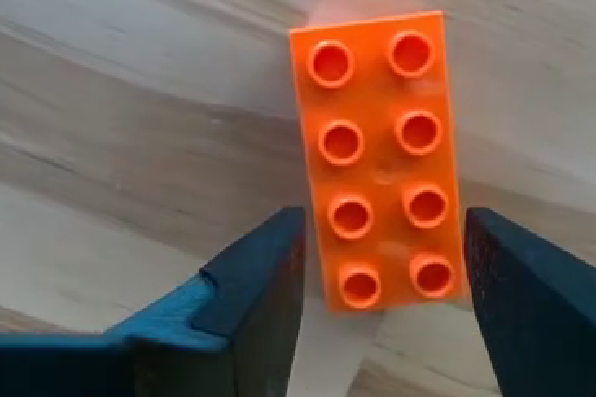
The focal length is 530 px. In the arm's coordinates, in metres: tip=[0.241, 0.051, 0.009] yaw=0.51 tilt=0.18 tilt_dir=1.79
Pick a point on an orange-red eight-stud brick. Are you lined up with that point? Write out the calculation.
Orange-red eight-stud brick: at (375, 137)
Where the gripper would land: (393, 232)
Offset right in the image ≈ -0.004 m
Offset up in the image ≈ 0.020 m
Image right, in the arm's axes = (cos(yaw), sin(yaw)) = (cos(0.51), sin(0.51)) = (0.873, 0.488)
Image up, in the arm's axes = (-sin(yaw), cos(yaw)) = (-0.488, 0.873)
Move = offset right * image right + offset up * image up = -0.004 * (0.873, 0.488) + 0.020 * (-0.488, 0.873) = (-0.013, 0.016) m
Goal = tip + move = (0.241, 0.051) + (-0.013, 0.016) = (0.228, 0.067) m
Length of the move = sqrt((-0.013)^2 + 0.016^2) = 0.021 m
Lined up (within 0.02 m)? 0.021 >= 0.02, so no
